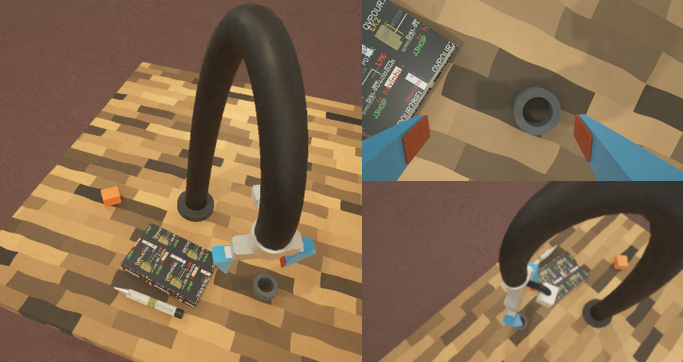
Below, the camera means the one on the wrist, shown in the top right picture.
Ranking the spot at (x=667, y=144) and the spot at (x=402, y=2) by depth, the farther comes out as the spot at (x=667, y=144).
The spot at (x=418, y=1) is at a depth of 221 mm.
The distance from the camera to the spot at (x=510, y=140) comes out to 244 mm.
